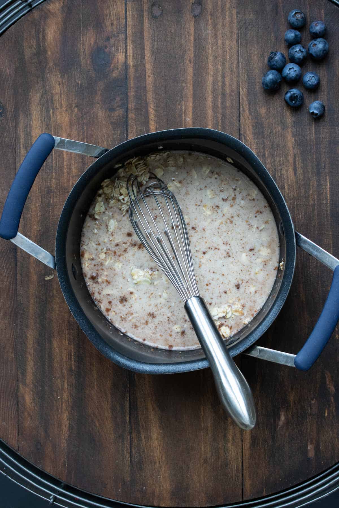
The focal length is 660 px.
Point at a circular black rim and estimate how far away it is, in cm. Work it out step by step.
Location: (71, 207)
Edge pixels: (98, 349), (246, 148)
Apparent size = √((246 - 98)² + (349 - 148)²) = 250 px
Actual size ≈ 19.3 cm
Distance from the camera = focal length · actual size / apparent size = 660 · 19.3 / 250 = 51.0 cm
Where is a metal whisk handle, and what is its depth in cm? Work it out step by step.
Location: (222, 366)
Edge pixels: (191, 298), (250, 428)
Apparent size = √((250 - 191)² + (428 - 298)²) = 143 px
Actual size ≈ 10.1 cm
Distance from the camera = focal length · actual size / apparent size = 660 · 10.1 / 143 = 46.6 cm
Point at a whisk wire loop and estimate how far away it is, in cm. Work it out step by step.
Location: (156, 237)
Edge pixels: (133, 175), (191, 296)
Apparent size = √((191 - 133)² + (296 - 175)²) = 134 px
Actual size ≈ 11.4 cm
Distance from the camera = focal length · actual size / apparent size = 660 · 11.4 / 134 = 56.1 cm
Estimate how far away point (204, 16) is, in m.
0.557
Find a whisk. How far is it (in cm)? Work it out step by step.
Location: (180, 272)
Edge pixels: (131, 175), (249, 429)
Apparent size = √((249 - 131)² + (429 - 175)²) = 280 px
Actual size ≈ 23.5 cm
Distance from the camera = focal length · actual size / apparent size = 660 · 23.5 / 280 = 55.4 cm
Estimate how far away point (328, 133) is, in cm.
55.2
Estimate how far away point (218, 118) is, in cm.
55.4
